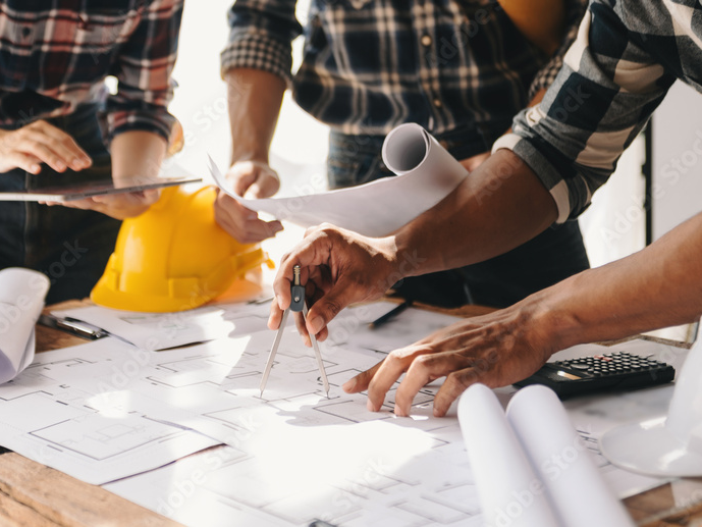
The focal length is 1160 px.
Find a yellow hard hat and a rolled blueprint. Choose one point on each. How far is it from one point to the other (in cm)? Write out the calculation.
Yellow hard hat: pixel (173, 256), depth ≈ 149.6 cm
Rolled blueprint: pixel (376, 195), depth ≈ 131.3 cm
Offset in the image plane ≈ 25.0 cm
Depth offset = 149.6 - 131.3 = 18.3 cm
Straight-line distance = √(offset in the image plane² + depth offset²) = √(25.0² + 18.3²) = 31.0 cm
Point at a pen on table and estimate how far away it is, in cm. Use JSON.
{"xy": [73, 326], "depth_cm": 137.5}
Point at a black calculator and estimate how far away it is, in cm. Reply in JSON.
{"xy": [600, 374], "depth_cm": 111.2}
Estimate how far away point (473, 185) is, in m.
1.364
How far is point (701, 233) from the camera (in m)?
1.063
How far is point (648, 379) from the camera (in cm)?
112.2
